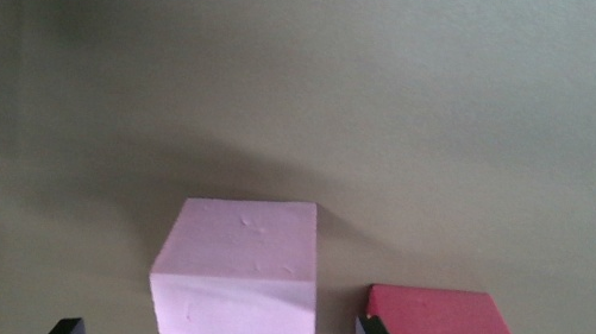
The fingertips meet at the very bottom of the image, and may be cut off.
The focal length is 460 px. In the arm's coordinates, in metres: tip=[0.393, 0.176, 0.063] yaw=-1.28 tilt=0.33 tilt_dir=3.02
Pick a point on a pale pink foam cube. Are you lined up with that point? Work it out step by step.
Pale pink foam cube: pixel (232, 277)
Going straight down, the gripper lands at: (227, 300)
Offset right in the picture: about 0.001 m
Offset up in the picture: about 0.010 m
Picture right, in the arm's axes = (cos(yaw), sin(yaw)) = (cos(-1.28), sin(-1.28)) = (0.287, -0.958)
Picture up, in the arm's axes = (-sin(yaw), cos(yaw)) = (0.958, 0.287)
Move = offset right * picture right + offset up * picture up = 0.001 * (0.287, -0.958) + 0.010 * (0.958, 0.287) = (0.010, 0.002) m
New position = tip + move = (0.393, 0.176) + (0.010, 0.002) = (0.403, 0.178) m
Length of the move = sqrt(0.010^2 + 0.002^2) = 0.010 m
Lined up (within 0.02 m)? 0.010 < 0.02, so yes
